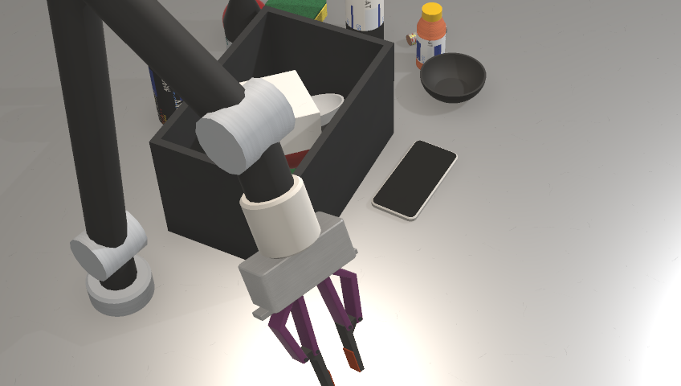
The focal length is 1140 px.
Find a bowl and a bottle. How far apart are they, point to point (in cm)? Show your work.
Bowl: pixel (452, 77), depth ~ 173.3 cm
Bottle: pixel (430, 34), depth ~ 169.4 cm
Gap across the image ~ 7.1 cm
Depth gap = 173.3 - 169.4 = 3.9 cm
Distance = sqrt(gap across the image**2 + depth gap**2) = sqrt(7.1**2 + 3.9**2) = 8.1 cm
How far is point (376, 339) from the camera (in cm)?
141.3
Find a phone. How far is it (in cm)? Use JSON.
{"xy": [414, 180], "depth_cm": 158.4}
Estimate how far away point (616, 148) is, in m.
1.626
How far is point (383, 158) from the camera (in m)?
1.626
